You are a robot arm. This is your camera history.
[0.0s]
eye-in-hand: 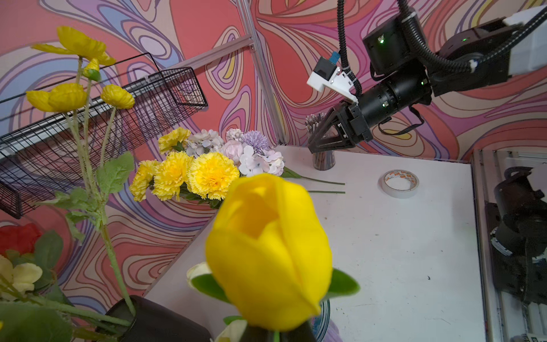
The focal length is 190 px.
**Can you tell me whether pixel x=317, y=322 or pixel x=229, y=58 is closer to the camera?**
Pixel x=317, y=322.

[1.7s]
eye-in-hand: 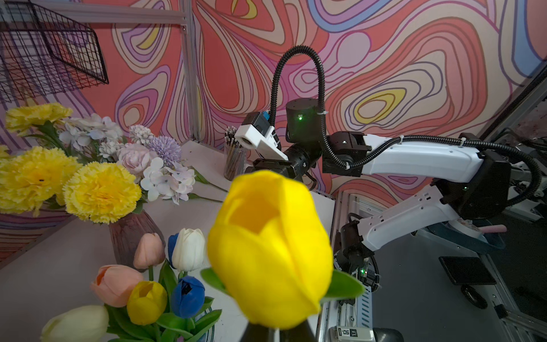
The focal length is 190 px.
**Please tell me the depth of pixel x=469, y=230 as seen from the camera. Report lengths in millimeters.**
695 mm.

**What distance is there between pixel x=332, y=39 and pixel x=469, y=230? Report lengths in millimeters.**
795 mm.

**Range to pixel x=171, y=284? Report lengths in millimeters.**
244 mm.

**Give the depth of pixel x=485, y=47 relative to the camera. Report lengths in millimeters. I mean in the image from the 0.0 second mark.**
232 mm.

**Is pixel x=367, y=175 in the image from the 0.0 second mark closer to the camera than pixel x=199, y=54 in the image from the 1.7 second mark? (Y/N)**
Y.

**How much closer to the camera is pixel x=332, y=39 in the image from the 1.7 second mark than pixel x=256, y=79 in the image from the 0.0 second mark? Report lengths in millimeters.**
277 mm.

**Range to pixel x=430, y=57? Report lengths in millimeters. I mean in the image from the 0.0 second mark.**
249 mm.

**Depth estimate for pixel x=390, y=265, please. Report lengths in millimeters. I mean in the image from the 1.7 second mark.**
608 mm.

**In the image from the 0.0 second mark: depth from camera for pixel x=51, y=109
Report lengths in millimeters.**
235 mm.

